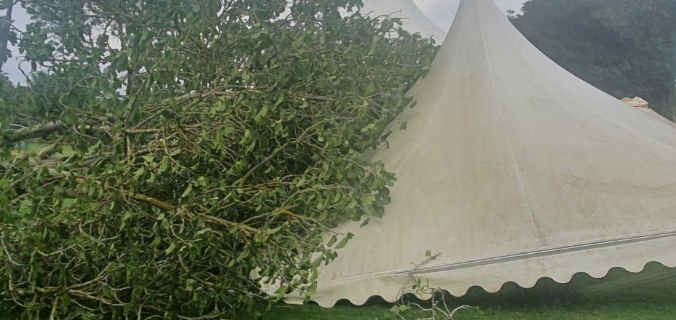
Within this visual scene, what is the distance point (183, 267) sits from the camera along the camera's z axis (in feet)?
10.8

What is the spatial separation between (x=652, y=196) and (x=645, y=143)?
0.47 m

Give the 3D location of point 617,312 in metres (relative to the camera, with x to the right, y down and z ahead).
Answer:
(1.65, 0.91, 4.46)

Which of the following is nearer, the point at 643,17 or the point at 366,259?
the point at 366,259

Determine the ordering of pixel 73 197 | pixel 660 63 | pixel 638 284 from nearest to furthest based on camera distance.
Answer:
pixel 73 197
pixel 638 284
pixel 660 63

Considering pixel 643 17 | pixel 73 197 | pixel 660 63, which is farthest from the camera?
pixel 660 63

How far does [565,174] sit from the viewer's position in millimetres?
4593

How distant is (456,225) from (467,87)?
3.56 ft

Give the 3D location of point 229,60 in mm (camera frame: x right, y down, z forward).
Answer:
(-662, -607, 4338)

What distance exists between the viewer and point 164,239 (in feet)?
11.1

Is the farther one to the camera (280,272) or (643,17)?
(643,17)

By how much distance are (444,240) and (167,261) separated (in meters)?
1.80

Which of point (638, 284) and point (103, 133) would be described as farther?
point (638, 284)

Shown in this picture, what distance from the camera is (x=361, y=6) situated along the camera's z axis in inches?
220

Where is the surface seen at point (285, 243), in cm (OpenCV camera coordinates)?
(-28, 43, 373)

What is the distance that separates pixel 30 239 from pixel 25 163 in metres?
0.70

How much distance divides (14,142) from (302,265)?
179cm

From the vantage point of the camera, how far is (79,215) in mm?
3277

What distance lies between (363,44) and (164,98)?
1.78 meters

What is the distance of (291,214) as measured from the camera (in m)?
3.85

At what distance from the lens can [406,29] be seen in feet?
27.2

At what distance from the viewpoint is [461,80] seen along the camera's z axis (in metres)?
5.11

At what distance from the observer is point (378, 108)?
4.90 meters
